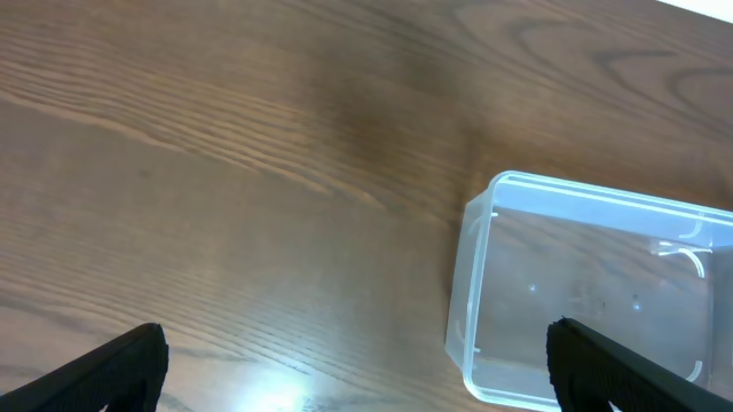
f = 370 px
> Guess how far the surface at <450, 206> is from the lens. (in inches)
I'd say 15.9 in.
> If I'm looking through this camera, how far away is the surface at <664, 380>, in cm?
I'd estimate 6.3 cm.
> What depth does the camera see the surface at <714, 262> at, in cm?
About 41.8 cm from the camera.
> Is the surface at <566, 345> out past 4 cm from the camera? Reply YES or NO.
YES
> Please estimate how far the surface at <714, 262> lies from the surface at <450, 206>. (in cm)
It comes to 31.1 cm.
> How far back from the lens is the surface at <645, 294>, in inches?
That's 16.0 in.
